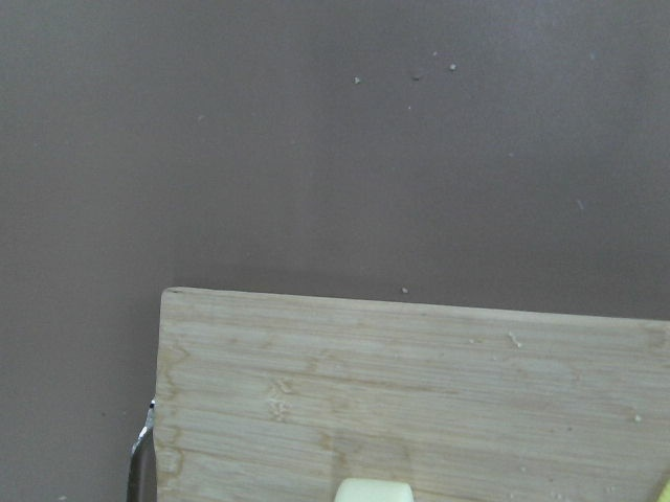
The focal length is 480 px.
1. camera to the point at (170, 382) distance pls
About 10.3 in
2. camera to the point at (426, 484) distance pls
About 8.9 in
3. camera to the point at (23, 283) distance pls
About 12.4 in
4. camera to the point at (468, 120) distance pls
About 9.9 in
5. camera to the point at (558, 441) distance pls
About 8.5 in
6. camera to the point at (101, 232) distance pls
About 11.9 in
